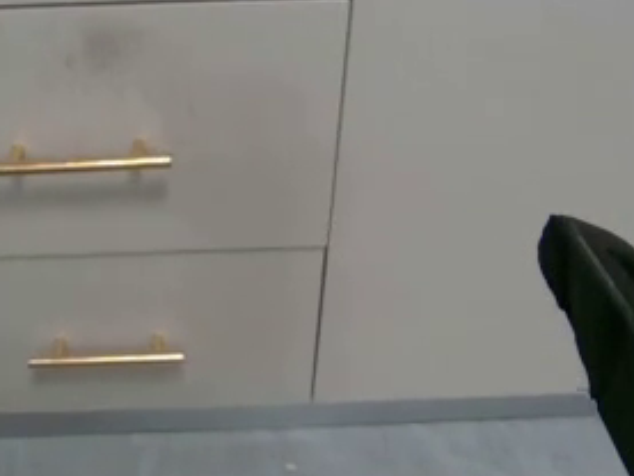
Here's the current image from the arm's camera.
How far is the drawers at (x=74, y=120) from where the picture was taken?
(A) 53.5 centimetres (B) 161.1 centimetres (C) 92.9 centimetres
A

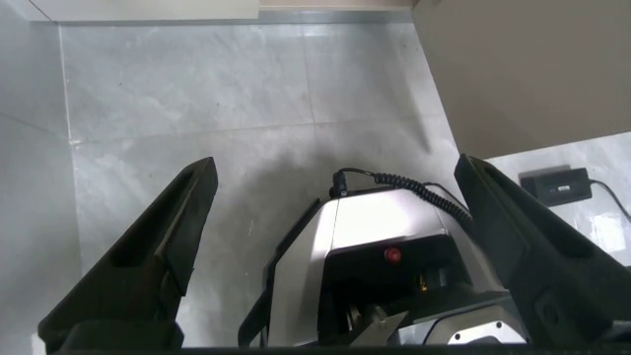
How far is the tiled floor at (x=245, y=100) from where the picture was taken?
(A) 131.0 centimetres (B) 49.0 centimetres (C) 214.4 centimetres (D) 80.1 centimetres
D

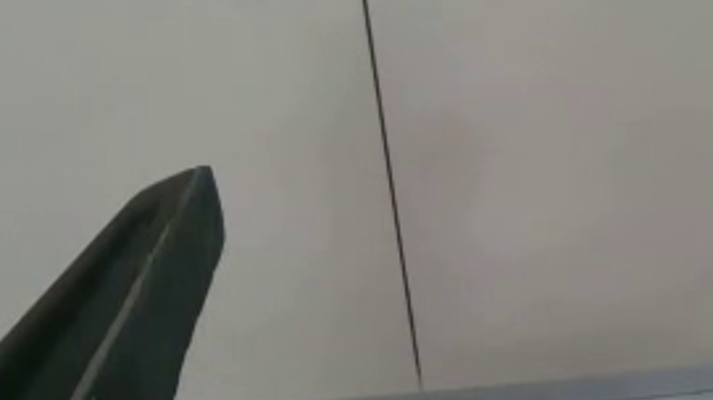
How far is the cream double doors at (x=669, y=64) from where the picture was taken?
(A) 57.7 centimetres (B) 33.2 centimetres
A

